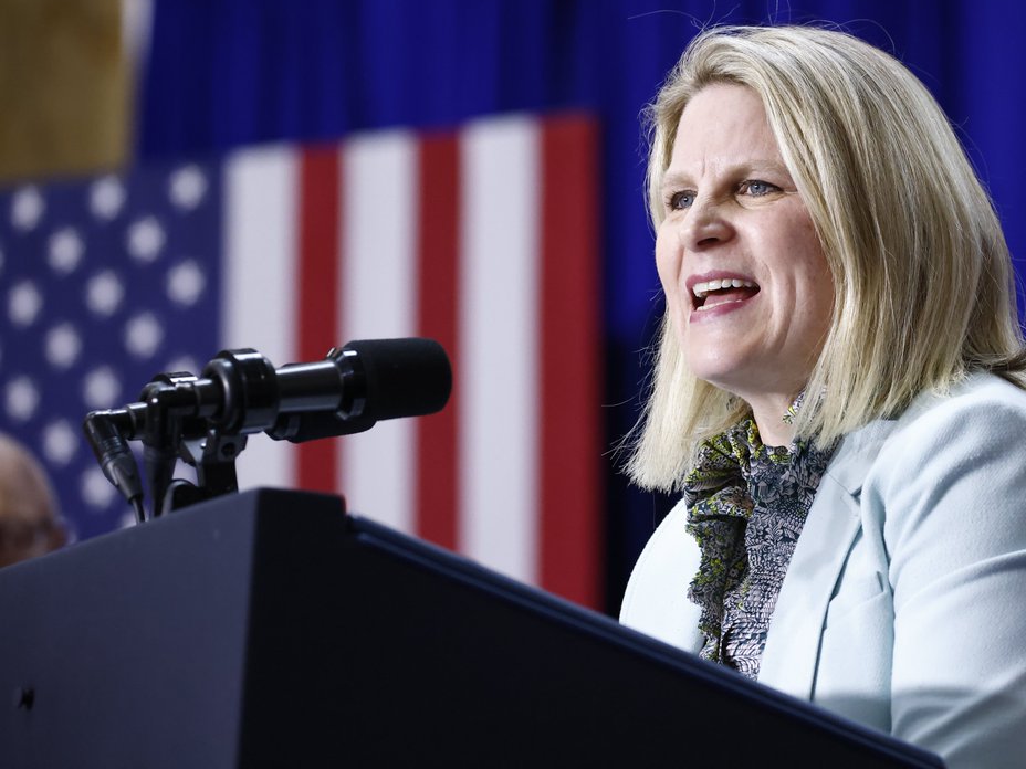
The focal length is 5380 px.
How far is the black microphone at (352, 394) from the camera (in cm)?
288.2
